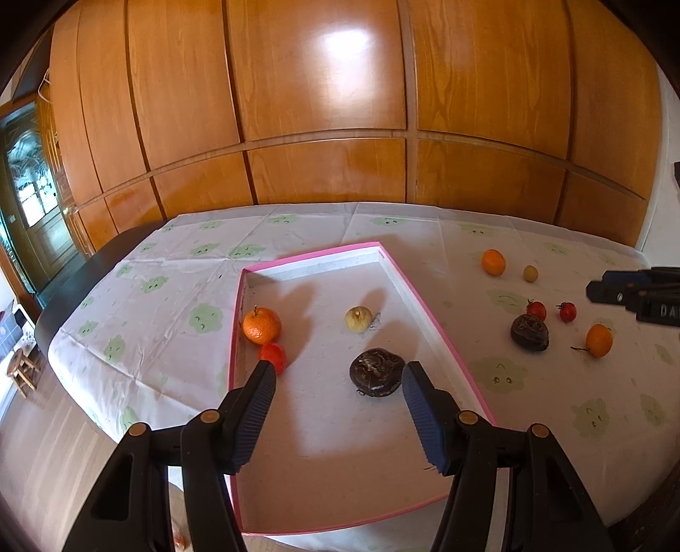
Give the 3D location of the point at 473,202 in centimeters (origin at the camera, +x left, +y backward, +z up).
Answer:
(-30.5, -50.4, 21.1)

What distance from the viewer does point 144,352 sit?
0.873 ft

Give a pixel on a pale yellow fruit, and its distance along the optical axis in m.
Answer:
(358, 319), 0.254 m

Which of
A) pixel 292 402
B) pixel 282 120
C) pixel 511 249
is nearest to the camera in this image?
pixel 292 402

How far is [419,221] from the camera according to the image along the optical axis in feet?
1.51

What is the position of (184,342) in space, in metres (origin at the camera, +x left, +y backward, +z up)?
(0.188, -0.276, -0.057)

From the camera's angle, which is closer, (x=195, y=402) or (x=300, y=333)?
(x=195, y=402)

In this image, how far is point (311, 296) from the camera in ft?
1.03

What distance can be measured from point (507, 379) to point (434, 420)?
19.4 centimetres

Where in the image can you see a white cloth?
(170,305)

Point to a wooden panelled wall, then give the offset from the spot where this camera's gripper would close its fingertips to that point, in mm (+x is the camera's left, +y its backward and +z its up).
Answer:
[323, 105], offset (29, -307, 431)

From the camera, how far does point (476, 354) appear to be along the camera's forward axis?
236 millimetres

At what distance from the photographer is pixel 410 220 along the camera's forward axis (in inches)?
18.35

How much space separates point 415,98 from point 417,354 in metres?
0.48

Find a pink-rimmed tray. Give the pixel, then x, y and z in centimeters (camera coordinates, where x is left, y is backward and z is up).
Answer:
(315, 254), at (3.0, -34.4, 5.5)

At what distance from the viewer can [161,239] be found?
54.5cm

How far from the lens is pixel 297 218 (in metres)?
0.50

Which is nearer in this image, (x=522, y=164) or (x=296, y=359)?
(x=296, y=359)

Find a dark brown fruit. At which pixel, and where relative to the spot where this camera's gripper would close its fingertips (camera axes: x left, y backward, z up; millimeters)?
[376, 372], offset (-31, -69, -26)

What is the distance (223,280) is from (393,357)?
0.919 feet

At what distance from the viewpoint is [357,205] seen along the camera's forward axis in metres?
0.54

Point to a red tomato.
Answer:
(273,356)

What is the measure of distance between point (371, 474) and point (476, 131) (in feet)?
1.92
